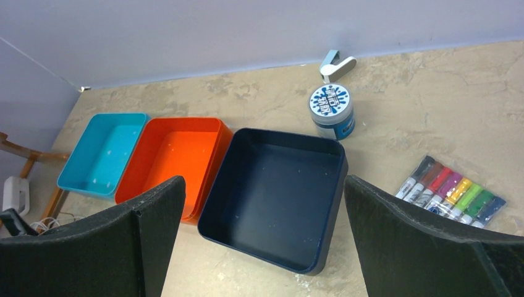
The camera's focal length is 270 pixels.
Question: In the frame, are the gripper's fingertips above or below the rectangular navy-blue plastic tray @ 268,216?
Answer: above

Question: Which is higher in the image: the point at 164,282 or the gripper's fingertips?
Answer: the gripper's fingertips

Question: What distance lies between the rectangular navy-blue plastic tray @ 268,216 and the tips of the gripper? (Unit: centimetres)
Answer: 28.5 centimetres

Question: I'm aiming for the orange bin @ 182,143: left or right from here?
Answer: left

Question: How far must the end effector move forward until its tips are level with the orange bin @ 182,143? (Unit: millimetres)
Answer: 281 millimetres

